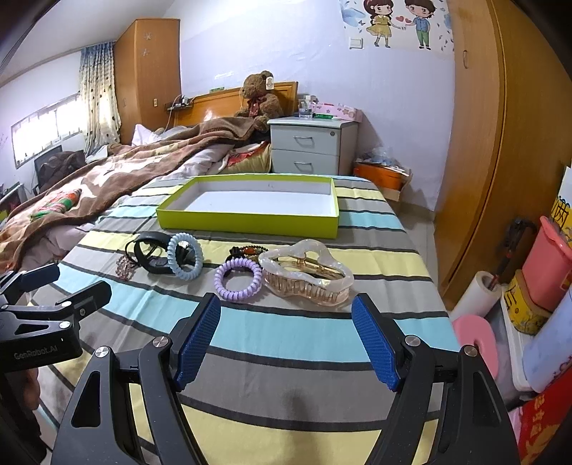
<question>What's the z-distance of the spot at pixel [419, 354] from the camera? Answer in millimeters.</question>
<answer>61</answer>
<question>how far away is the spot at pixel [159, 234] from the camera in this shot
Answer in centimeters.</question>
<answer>22.1</answer>
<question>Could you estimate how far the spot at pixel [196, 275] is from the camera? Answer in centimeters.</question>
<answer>23.3</answer>
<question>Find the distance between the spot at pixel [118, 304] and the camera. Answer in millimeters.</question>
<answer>193</answer>
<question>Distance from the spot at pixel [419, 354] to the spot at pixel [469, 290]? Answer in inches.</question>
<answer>31.4</answer>
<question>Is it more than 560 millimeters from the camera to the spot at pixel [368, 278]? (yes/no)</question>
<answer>No.</answer>
